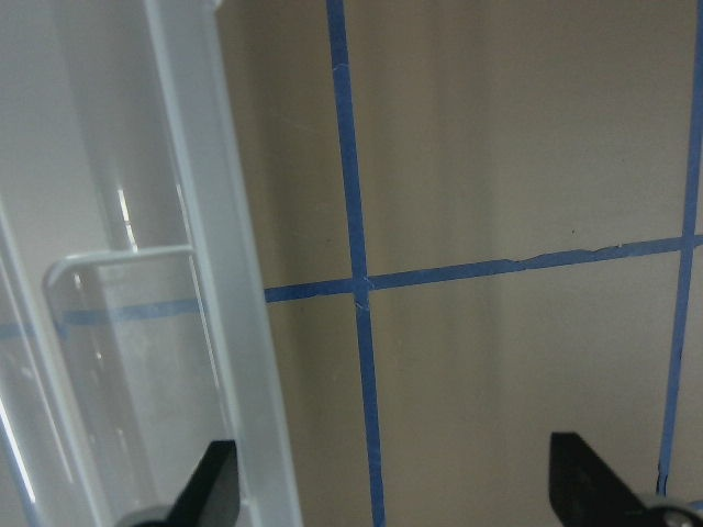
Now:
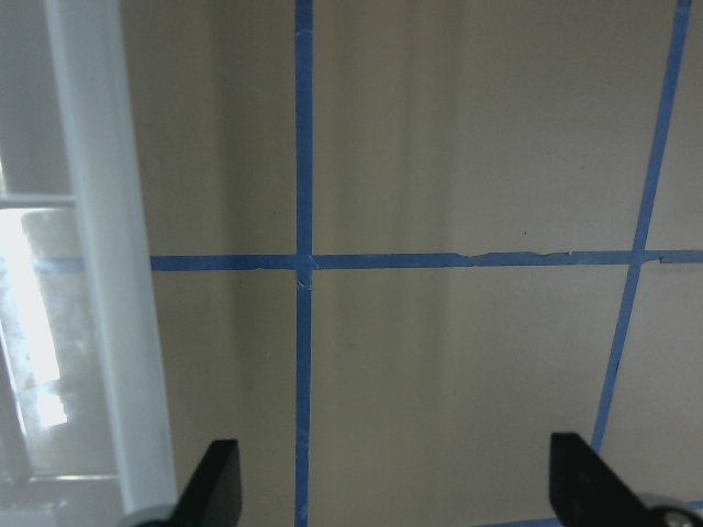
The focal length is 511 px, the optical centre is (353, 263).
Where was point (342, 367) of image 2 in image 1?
[406, 382]
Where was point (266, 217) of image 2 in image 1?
[320, 246]
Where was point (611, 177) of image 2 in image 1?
[652, 167]
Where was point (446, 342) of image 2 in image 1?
[506, 347]
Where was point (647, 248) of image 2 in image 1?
[696, 233]
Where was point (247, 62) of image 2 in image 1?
[290, 101]
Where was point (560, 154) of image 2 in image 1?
[599, 151]
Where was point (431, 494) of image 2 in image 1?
[506, 501]
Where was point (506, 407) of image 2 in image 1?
[573, 406]
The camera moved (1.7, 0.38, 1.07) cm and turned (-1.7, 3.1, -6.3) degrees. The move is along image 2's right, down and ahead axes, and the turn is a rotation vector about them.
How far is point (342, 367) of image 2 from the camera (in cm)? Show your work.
Match in image 1: (406, 382)
Lens distortion: small
Without the rotation = (406, 382) rotated by (1.7, -3.1, 6.3) degrees = (366, 369)
Shift in x = 366 - 342 = 24 px
Pixels from centre = 366 - 353 = 13 px
Depth = (focal length * move right - pixels from centre * move ahead) / shift = (511 * 1.7 - 13 * 1.07) / 24 = (868.7 - 13.91) / 24 = 854.79 / 24 = 35.6 cm
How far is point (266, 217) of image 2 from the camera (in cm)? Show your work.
Match in image 1: (320, 246)
Lens distortion: small
Without the rotation = (320, 246) rotated by (1.7, -3.1, 6.3) degrees = (295, 226)
Shift in x = 295 - 266 = 29 px
Pixels from centre = 295 - 353 = -58 px
Depth = (focal length * move right - pixels from centre * move ahead) / shift = (511 * 1.7 - (-58) * 1.07) / 29 = (868.7 - (-62.06)) / 29 = 930.76 / 29 = 32.1 cm
